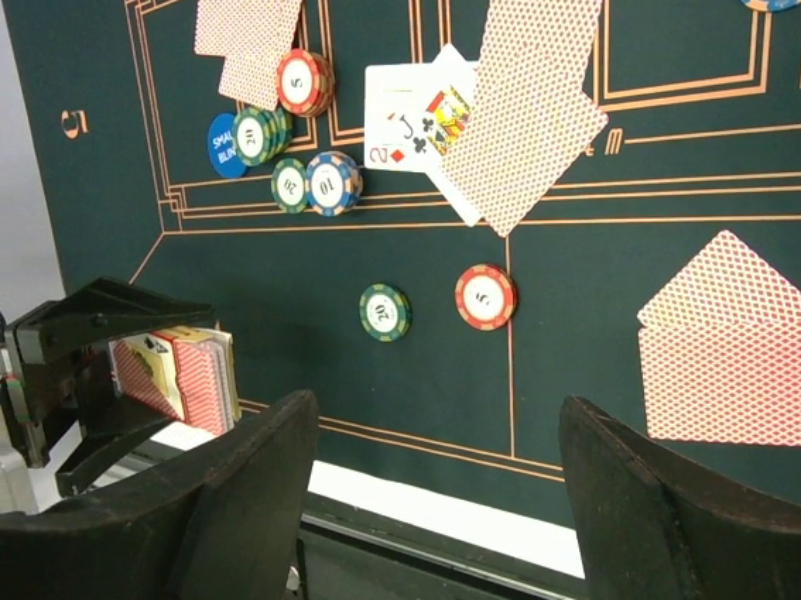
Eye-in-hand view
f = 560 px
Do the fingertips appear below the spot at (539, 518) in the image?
No.
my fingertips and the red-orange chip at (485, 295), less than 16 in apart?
Yes
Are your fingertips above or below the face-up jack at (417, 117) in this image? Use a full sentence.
The fingertips appear below the face-up jack at (417, 117) in the image.
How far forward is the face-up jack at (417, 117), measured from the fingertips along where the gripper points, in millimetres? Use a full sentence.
The forward distance from the fingertips along the gripper's pointing direction to the face-up jack at (417, 117) is 240 mm.
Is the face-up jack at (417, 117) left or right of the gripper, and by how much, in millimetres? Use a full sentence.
To line the gripper up with the face-up jack at (417, 117), it needs to move 16 mm to the left.
